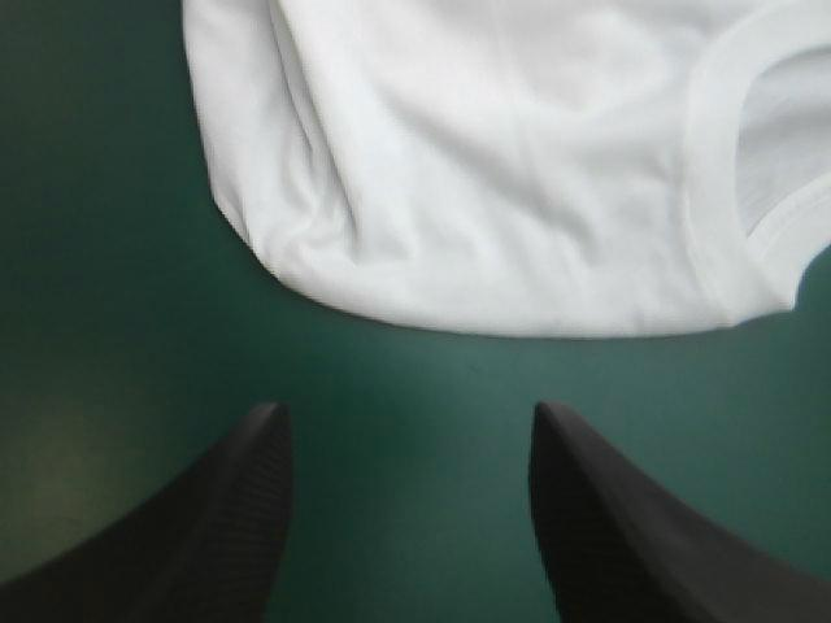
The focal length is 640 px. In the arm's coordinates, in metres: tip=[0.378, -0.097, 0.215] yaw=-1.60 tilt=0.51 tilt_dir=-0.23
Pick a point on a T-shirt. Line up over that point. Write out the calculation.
T-shirt: at (507, 168)
Spot straight below the gripper: (379, 406)
Error right in the picture ≈ 0.051 m
Error up in the picture ≈ 0.091 m
Picture right, in the arm's axes = (cos(yaw), sin(yaw)) = (cos(-1.60), sin(-1.60)) = (-0.029, -1.000)
Picture up, in the arm's axes = (-sin(yaw), cos(yaw)) = (1.000, -0.029)
Move = error right * picture right + error up * picture up = 0.051 * (-0.029, -1.000) + 0.091 * (1.000, -0.029) = (0.090, -0.054) m
Target = tip + move = (0.378, -0.097) + (0.090, -0.054) = (0.468, -0.151) m
Distance to move = sqrt(0.090^2 + (-0.054)^2) = 0.105 m
Lined up to begin with (within 0.02 m)? 0.105 >= 0.02, so no
